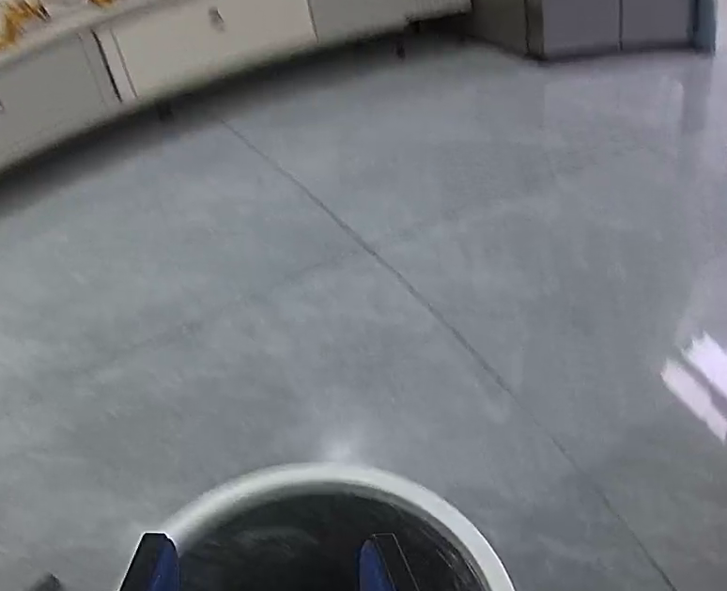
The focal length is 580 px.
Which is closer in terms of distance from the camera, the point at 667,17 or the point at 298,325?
the point at 298,325

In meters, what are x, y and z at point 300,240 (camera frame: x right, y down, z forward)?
(-0.113, -0.102, 1.055)

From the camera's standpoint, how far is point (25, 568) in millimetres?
582

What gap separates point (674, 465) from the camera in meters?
0.636

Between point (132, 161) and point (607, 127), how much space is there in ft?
4.061

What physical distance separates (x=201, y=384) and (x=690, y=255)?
88.2 centimetres

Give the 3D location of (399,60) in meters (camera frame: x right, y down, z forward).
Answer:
(0.140, -0.775, 1.798)

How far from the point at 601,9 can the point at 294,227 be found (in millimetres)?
1409

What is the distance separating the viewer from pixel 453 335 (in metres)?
0.833

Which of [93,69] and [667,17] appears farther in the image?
[667,17]

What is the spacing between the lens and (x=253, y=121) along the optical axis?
1.526 m

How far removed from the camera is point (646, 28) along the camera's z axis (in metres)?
1.803

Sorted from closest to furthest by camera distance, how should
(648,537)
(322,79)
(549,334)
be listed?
(648,537) → (549,334) → (322,79)

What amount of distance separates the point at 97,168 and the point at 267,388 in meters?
1.017

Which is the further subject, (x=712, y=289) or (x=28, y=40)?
(x=28, y=40)

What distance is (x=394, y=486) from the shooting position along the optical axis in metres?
0.360

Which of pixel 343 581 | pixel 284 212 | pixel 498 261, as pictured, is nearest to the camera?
pixel 343 581

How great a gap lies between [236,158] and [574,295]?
0.856m

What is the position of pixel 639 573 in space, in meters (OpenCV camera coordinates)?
(0.320, 0.285, 0.537)

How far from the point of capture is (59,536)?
62.2cm

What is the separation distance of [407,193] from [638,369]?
57.4cm

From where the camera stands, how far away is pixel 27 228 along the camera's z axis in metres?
1.270

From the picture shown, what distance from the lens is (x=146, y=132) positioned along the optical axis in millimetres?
1588
